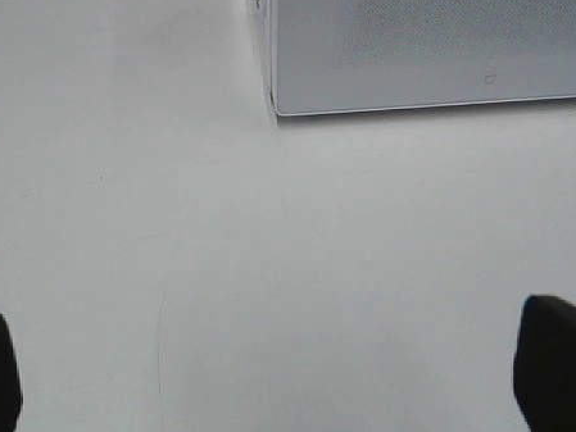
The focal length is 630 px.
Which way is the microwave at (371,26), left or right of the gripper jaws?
Should be right.

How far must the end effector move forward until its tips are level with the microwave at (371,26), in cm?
Roughly 30.7 centimetres ahead of the tips.

